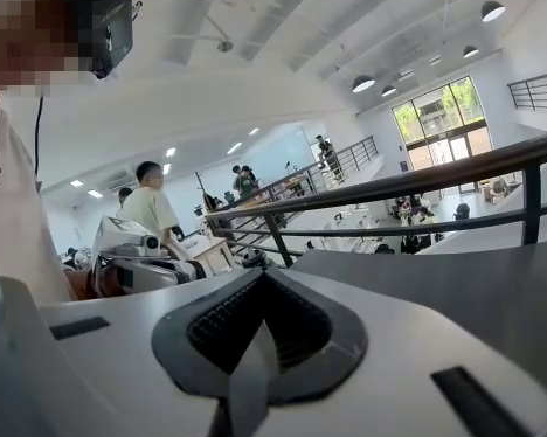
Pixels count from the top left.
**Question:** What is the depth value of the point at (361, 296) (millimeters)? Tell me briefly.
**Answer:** The range from the camera to the point at (361, 296) is 77 millimeters.

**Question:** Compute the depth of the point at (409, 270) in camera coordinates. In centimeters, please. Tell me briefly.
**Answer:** The point at (409, 270) has a depth from the camera of 47.2 centimeters.

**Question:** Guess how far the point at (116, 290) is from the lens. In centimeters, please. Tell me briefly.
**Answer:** Looking through the camera, the point at (116, 290) is about 17.7 centimeters away.

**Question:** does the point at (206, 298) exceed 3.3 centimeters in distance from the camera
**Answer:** Yes

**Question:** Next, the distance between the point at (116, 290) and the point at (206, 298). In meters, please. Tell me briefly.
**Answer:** Straight-line distance, the point at (116, 290) to the point at (206, 298): 0.202 meters.

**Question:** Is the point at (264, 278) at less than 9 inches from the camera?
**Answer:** Yes

